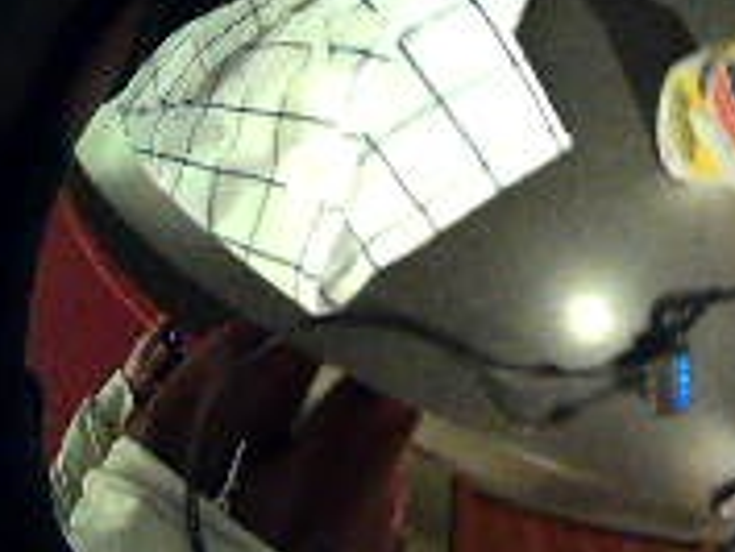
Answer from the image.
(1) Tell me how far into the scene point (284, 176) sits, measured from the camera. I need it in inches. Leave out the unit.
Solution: 10.5
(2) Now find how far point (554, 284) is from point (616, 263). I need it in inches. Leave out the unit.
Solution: 2.2
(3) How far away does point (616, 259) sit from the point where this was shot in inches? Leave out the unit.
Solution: 7.9
